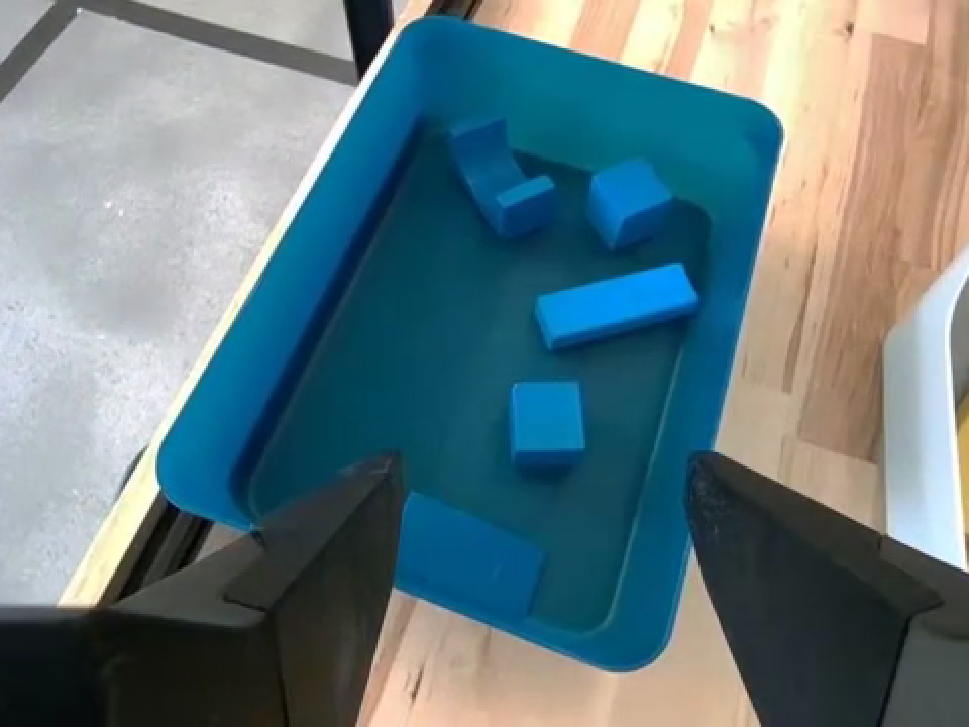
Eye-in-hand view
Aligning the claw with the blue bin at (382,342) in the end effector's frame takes 6.7 cm to the left and 4.1 cm down.
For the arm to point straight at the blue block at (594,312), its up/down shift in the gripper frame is 2.5 cm down.
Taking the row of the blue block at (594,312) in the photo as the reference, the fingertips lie below it.
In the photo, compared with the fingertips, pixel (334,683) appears lower.
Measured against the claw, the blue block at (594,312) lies right.
